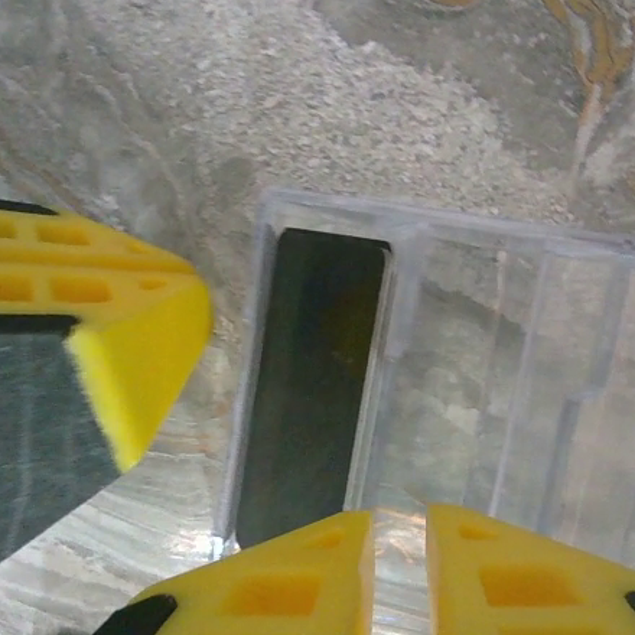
Prompt: Report the horizontal and vertical correction that brings the gripper in line with the case near x=609, y=365.
Response: Right by 5.4 cm; up by 0.1 cm

Prompt: Would moving the gripper 2 cm in its pointing direction leave it still before the case near x=609, y=365? True or false?
Response: True

